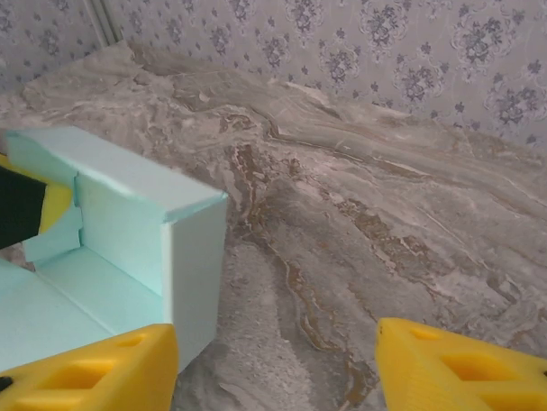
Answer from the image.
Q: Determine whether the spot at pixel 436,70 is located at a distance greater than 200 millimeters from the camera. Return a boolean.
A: true
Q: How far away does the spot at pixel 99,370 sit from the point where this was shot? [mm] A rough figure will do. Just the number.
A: 71
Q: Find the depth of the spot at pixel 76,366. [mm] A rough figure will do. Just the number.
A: 71
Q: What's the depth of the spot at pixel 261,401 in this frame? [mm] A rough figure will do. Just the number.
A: 241
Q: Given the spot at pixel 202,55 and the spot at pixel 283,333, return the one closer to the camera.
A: spot at pixel 283,333
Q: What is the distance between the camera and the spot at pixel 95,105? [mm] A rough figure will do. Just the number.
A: 550
